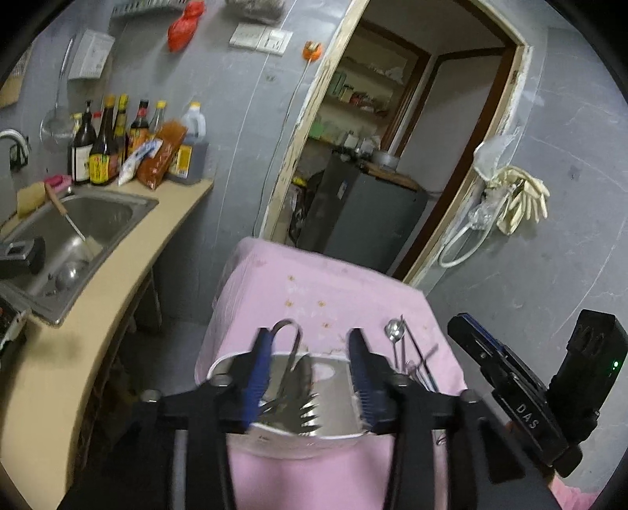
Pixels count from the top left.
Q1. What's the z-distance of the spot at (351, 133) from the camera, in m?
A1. The camera is 1.789 metres from the spot at (351, 133).

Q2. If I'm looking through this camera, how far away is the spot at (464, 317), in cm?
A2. Roughly 15.5 centimetres.

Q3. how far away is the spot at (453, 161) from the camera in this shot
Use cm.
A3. About 108.5 centimetres from the camera.

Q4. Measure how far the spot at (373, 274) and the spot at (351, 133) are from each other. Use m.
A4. Approximately 1.701 metres.

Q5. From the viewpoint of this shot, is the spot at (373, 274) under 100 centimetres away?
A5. Yes

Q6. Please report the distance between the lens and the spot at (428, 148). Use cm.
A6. I'd say 131.9 centimetres.

